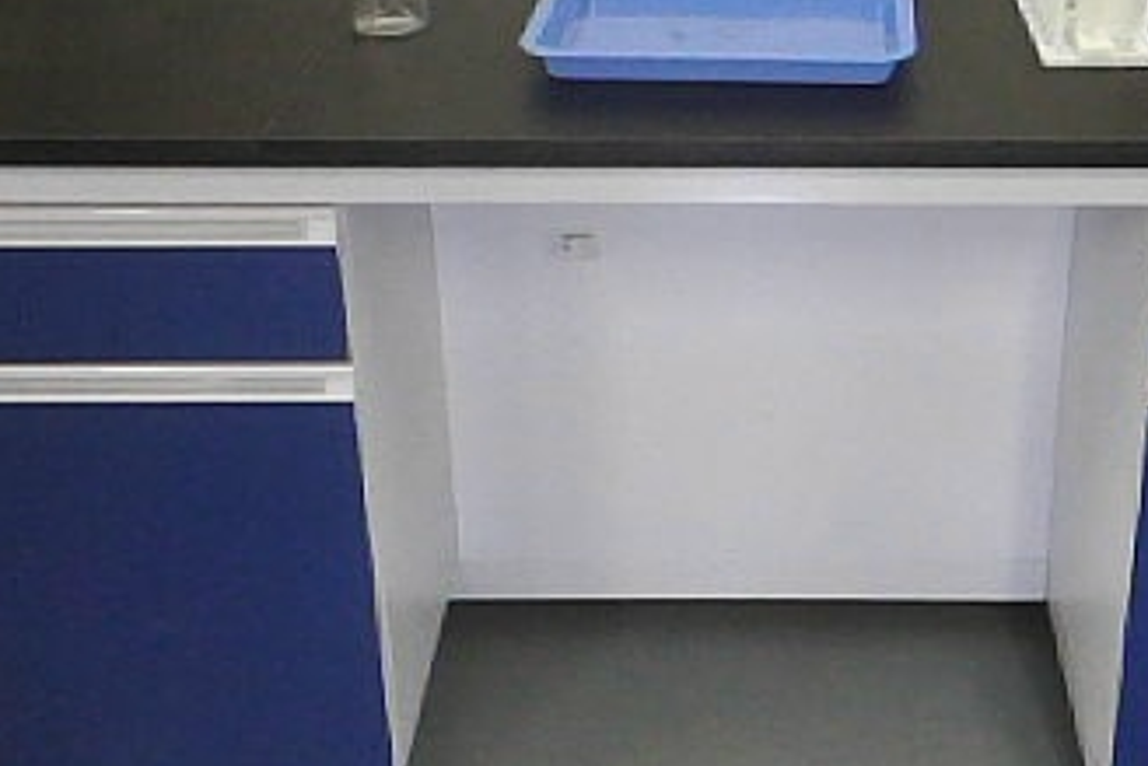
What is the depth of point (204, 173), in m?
1.374
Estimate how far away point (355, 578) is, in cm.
152.8
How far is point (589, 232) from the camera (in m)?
1.765
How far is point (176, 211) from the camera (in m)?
1.387
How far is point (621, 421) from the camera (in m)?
1.863
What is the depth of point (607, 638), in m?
1.978
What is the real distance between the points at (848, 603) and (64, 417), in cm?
88.7
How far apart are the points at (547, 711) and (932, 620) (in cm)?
44.6
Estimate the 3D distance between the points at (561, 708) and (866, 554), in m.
0.372
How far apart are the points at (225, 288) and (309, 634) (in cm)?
35.8
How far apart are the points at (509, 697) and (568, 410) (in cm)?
32.5
